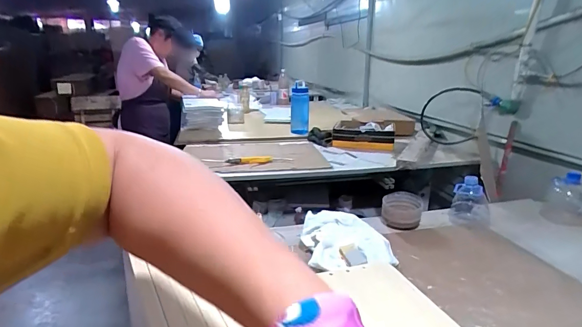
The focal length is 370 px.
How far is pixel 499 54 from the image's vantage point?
1.589 meters

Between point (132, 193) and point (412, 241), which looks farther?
point (412, 241)

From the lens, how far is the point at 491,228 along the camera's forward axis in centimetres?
98.0

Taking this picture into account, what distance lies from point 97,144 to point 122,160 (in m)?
0.018

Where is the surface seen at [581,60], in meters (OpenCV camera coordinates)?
(0.951, -0.339, 1.203)

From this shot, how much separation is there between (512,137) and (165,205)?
1687 millimetres

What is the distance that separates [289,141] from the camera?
7.116ft

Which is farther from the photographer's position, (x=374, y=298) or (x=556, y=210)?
(x=556, y=210)

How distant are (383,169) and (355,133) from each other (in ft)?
1.108

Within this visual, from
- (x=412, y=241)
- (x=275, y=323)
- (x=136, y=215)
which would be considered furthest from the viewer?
(x=412, y=241)

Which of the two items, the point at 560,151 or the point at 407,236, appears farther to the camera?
the point at 560,151

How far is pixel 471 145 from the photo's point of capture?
71.42 inches

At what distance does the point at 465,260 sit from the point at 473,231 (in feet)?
0.653

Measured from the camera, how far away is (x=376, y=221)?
1.037 m

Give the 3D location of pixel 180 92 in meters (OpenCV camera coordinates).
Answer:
(-0.839, -0.540, 2.788)

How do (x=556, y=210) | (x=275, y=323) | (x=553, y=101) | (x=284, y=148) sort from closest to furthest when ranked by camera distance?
(x=275, y=323) < (x=556, y=210) < (x=553, y=101) < (x=284, y=148)

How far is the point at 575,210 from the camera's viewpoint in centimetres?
100.7

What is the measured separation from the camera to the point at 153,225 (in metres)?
0.226

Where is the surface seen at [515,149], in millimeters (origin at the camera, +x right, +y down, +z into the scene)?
(967, -60, 1583)

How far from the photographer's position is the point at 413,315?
56.6cm

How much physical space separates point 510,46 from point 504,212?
85.2cm

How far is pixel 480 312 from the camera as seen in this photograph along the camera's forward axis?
2.136 ft

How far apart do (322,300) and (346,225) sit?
775 millimetres
